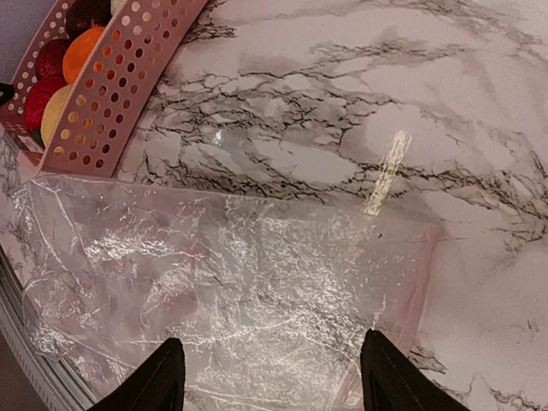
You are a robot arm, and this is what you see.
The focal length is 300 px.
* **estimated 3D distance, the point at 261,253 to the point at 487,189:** 16 centimeters
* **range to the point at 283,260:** 19 centimeters
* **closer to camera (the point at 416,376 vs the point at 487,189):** The point at 416,376
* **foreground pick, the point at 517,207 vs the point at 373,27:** The point at 517,207
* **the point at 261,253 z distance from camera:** 20 centimeters
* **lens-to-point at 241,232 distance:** 20 centimeters
